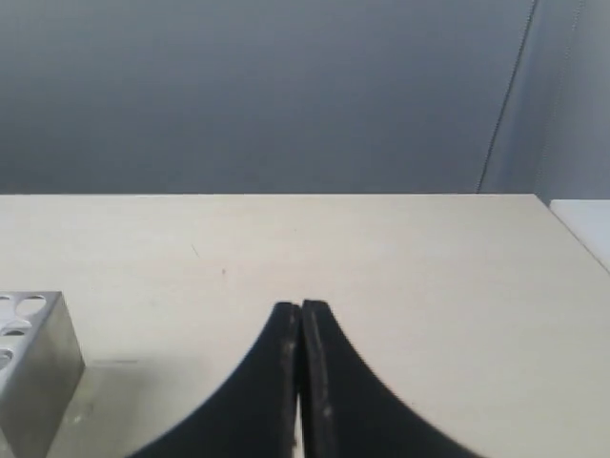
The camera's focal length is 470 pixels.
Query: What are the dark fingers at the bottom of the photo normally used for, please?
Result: Gripping and picking up objects
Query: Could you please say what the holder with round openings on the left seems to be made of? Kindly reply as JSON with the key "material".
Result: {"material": "metal"}
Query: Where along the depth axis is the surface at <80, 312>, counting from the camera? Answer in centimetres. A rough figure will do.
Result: The depth is 48 centimetres.
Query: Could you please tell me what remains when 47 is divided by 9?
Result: The remainder is 2, because 9 times 5 is 45.
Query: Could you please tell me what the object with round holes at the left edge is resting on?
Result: It is resting on the pale tabletop.
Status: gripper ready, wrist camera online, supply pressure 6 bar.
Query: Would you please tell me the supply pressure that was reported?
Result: 6 bar
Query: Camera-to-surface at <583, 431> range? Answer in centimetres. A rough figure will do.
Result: Looks like 37 centimetres.
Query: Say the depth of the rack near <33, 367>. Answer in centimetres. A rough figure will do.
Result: The depth is 33 centimetres.
